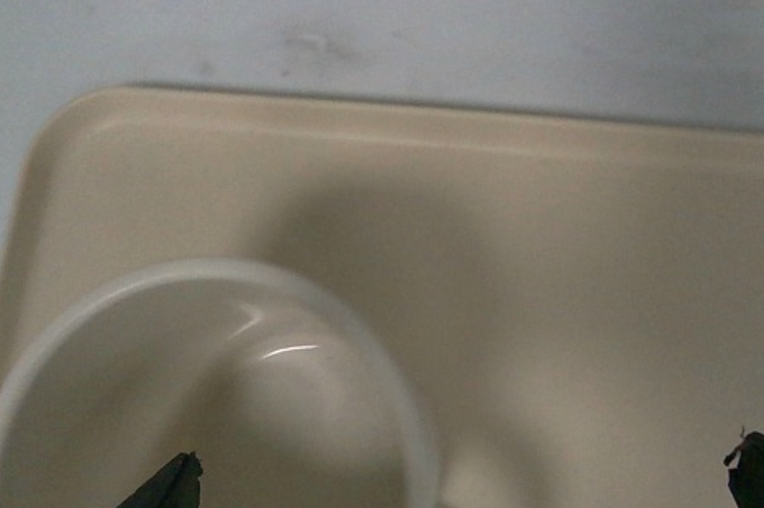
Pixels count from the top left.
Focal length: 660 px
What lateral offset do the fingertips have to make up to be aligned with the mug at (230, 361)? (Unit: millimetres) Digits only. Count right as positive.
-59
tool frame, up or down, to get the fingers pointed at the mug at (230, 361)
down
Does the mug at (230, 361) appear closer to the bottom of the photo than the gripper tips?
no
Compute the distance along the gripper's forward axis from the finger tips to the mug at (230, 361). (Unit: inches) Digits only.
3.9
